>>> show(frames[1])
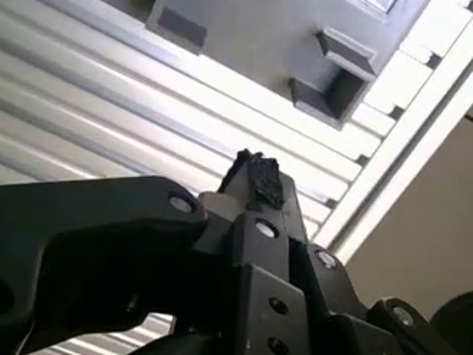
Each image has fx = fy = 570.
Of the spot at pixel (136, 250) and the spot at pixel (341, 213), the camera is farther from the spot at pixel (341, 213).
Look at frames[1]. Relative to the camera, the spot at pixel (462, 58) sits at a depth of 35.9 centimeters.
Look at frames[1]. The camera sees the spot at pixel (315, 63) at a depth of 35.3 centimeters.
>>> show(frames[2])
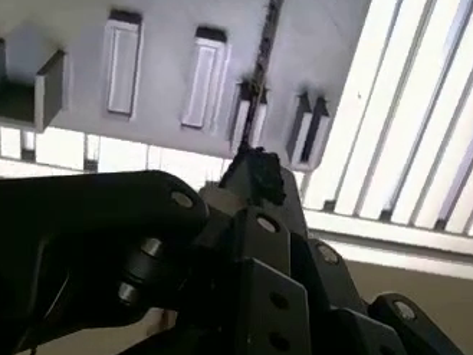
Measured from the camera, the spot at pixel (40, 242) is 8.3 centimeters away.
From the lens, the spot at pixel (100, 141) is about 35.7 centimeters away.
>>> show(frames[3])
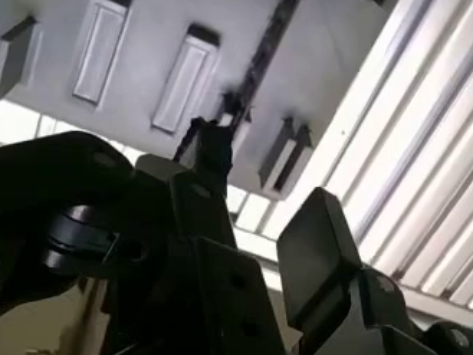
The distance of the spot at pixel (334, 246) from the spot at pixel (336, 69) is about 18.7 centimeters.
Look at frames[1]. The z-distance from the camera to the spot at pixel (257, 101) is 37.4 centimeters.
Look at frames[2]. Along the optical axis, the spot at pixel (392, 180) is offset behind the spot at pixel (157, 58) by 5.2 centimeters.
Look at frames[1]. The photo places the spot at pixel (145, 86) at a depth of 37.0 centimeters.
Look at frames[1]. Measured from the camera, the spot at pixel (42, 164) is 39.8 centimeters away.
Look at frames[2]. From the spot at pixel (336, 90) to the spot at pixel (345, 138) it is 3.9 centimeters.
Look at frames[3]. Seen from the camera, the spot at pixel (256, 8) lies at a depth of 28.2 centimeters.
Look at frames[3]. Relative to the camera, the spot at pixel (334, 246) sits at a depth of 12.8 centimeters.
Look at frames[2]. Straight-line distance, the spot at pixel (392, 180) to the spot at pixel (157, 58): 17.0 centimeters.
